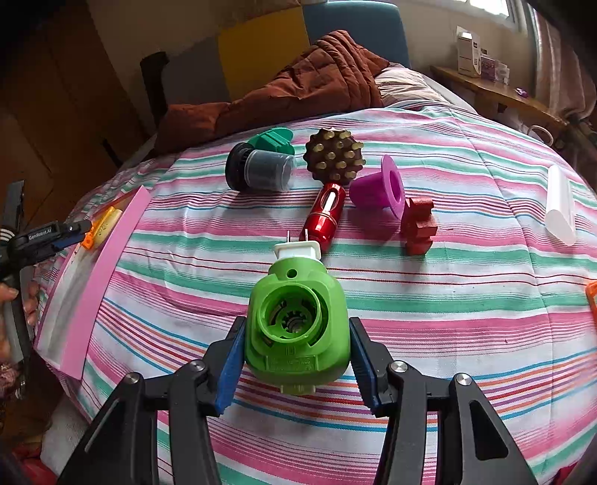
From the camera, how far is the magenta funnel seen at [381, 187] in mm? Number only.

168

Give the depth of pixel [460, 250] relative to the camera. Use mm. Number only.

152

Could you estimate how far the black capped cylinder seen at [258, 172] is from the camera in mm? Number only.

222

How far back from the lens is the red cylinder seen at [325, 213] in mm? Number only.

176

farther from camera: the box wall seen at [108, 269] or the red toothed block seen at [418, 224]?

box wall

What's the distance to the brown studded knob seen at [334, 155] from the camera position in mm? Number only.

202

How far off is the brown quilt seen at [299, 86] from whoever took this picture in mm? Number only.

354

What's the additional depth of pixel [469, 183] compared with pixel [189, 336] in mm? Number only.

36

